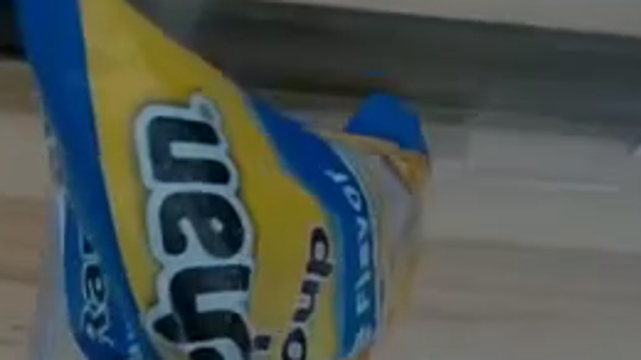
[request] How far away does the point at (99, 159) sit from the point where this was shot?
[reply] 104 millimeters
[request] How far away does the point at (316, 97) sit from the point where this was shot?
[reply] 237 millimeters
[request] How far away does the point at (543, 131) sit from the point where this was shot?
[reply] 244 millimeters
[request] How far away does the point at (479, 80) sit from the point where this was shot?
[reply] 238 millimeters
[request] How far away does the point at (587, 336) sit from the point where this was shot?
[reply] 236 millimeters
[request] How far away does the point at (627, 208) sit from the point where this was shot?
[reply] 245 millimeters
